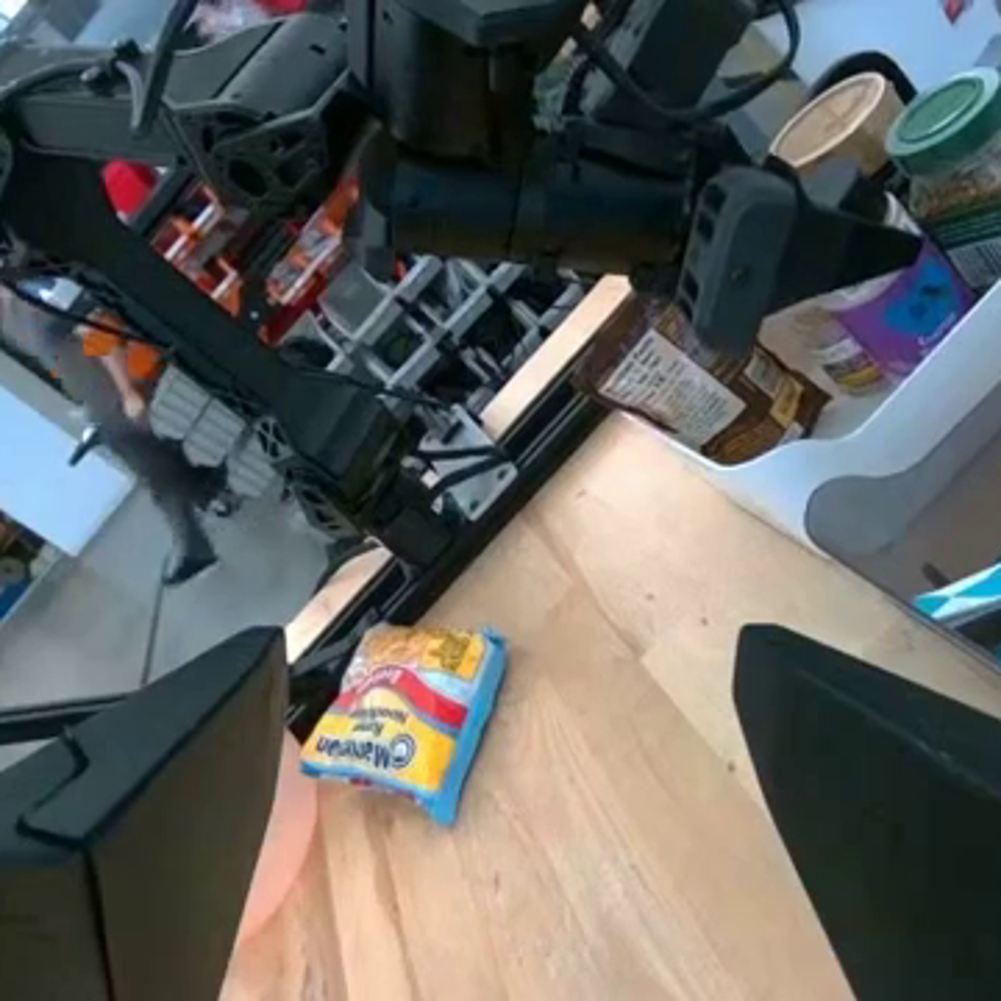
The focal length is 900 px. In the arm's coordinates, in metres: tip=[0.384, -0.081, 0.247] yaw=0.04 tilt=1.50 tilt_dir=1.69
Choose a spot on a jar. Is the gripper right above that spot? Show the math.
Jar: at (969, 143)
Going straight down, the gripper lands: right of the image
Error right in the image ≈ 0.163 m (measured parallel to the ground, though from here the point appears left of the landing spot)
Error up in the image ≈ 0.278 m
Image right, in the arm's axes = (cos(yaw), sin(yaw)) = (cos(0.04), sin(0.04)) = (0.999, 0.040)
Image up, in the arm's axes = (-sin(yaw), cos(yaw)) = (-0.040, 0.999)
Move = error right * image right + error up * image up = 0.163 * (0.999, 0.040) + 0.278 * (-0.040, 0.999) = (0.152, 0.284) m
New position = tip + move = (0.384, -0.081) + (0.152, 0.284) = (0.536, 0.203) m
Distance to move = sqrt(0.152^2 + 0.284^2) = 0.322 m
Lined up (within 0.02 m)? 0.322 >= 0.02, so no
